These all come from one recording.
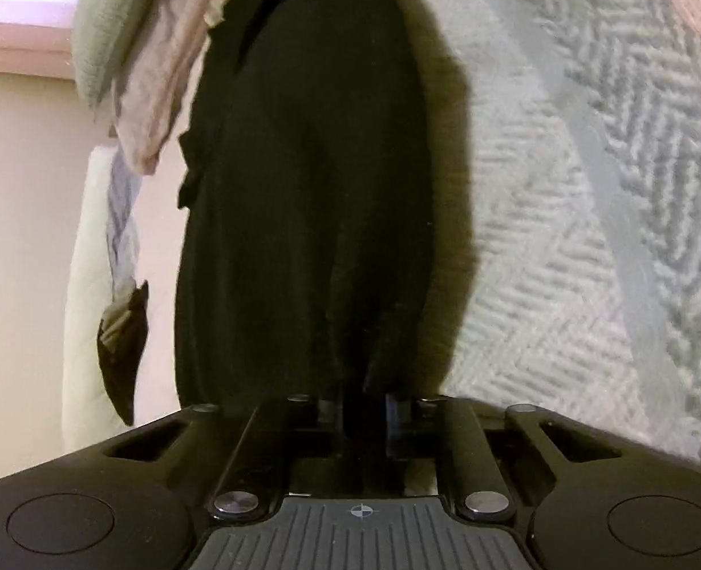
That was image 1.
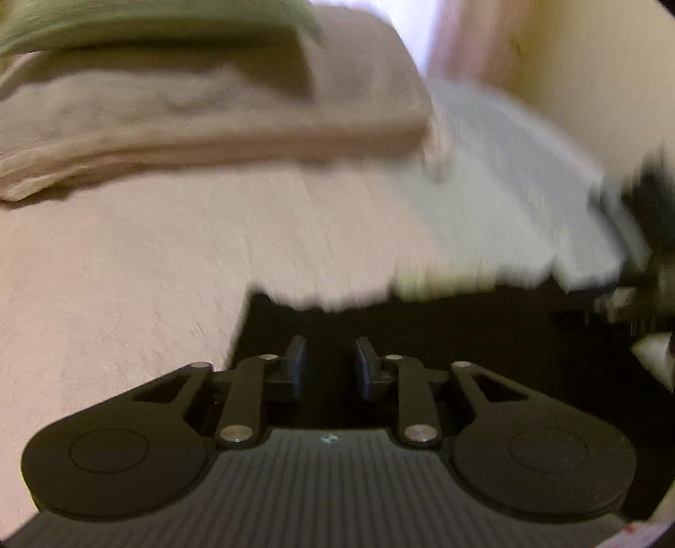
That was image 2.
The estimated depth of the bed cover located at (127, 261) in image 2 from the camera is 226 mm.
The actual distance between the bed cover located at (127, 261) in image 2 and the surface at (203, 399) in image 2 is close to 208 mm.
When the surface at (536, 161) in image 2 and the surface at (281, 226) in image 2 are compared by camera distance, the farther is the surface at (536, 161) in image 2.
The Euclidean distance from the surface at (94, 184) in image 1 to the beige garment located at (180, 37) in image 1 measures 980 mm.
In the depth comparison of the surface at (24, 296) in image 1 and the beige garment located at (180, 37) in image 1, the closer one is the beige garment located at (180, 37) in image 1.
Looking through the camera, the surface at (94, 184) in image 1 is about 1357 mm away.
